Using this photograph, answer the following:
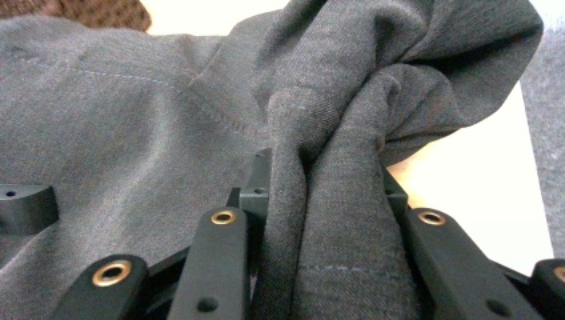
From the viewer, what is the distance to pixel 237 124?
122mm

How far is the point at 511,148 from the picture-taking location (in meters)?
0.142

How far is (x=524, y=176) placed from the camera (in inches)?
5.25

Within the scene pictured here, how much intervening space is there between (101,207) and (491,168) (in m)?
0.178

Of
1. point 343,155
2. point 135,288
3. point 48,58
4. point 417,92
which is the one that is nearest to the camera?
point 135,288

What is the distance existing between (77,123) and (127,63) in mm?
37

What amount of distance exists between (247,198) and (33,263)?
86 mm

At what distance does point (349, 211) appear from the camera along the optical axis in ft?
0.225

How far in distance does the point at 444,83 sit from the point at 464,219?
0.066 meters

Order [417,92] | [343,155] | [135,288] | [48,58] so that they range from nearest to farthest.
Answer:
[135,288] < [343,155] < [417,92] < [48,58]

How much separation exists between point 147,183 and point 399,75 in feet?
0.336

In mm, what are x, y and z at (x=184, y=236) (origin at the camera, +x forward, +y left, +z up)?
(99, 33, -26)

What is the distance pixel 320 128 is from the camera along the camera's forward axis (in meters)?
0.081

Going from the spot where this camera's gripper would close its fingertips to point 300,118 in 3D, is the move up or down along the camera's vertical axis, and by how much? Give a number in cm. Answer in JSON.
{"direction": "up", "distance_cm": 1.8}

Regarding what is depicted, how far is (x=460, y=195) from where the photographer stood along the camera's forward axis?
0.448 feet

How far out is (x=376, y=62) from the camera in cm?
9.2

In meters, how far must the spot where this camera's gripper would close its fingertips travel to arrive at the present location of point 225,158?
0.032

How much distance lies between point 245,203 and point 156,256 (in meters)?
0.042

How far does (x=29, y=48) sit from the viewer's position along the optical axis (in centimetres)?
12.6

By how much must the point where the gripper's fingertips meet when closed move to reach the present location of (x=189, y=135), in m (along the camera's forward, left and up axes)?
(0.012, 0.048, 0.017)

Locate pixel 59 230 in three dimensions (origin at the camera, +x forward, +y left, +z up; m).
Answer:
(0.112, 0.087, -0.027)

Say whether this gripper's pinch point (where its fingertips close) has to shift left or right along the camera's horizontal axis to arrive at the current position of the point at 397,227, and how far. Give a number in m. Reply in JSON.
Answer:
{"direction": "right", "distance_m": 0.019}

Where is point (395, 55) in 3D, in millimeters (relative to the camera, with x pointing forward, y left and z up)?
(93, -36, 34)

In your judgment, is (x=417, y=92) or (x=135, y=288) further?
(x=417, y=92)

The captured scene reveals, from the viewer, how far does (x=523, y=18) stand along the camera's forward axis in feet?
0.299

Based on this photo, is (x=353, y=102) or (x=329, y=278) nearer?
(x=329, y=278)

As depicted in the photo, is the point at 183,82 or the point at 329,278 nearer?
the point at 329,278
